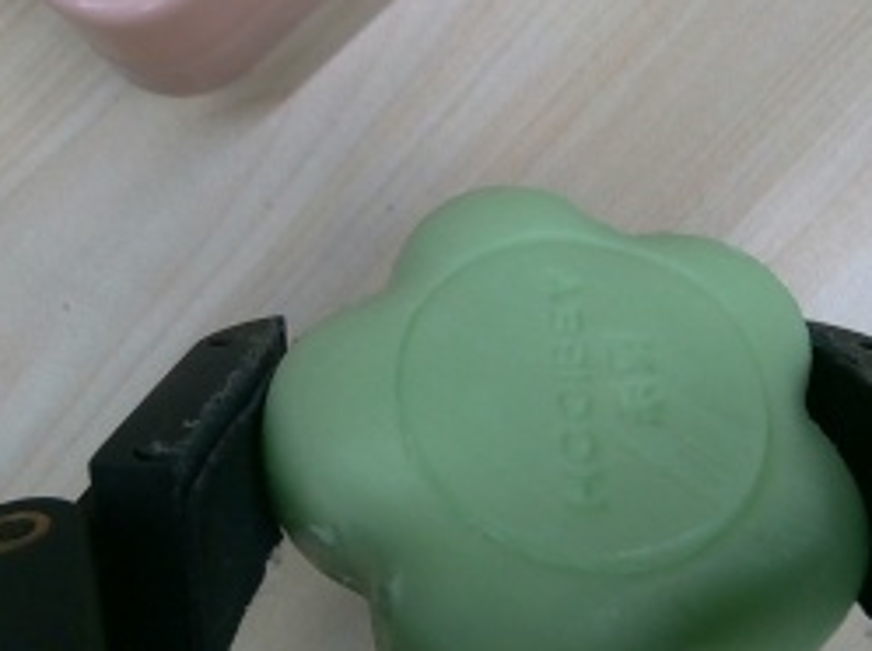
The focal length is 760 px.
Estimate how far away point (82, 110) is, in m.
0.160
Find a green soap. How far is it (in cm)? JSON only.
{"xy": [558, 477], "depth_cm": 7.2}
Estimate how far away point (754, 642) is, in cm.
7.3
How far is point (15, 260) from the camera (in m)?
0.159
